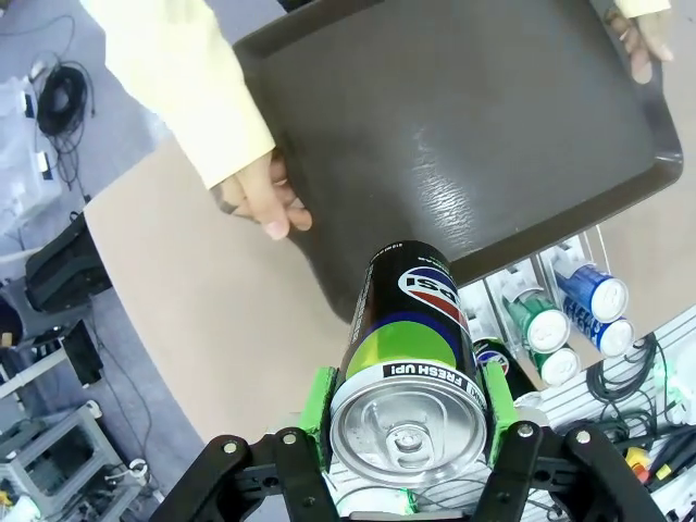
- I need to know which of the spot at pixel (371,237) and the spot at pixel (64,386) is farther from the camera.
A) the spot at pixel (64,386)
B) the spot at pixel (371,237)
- A
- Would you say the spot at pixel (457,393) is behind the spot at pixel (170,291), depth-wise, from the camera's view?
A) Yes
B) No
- B
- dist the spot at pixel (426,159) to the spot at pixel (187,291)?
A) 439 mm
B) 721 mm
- A
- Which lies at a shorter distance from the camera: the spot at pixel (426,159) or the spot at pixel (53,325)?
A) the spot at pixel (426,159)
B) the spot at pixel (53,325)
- A
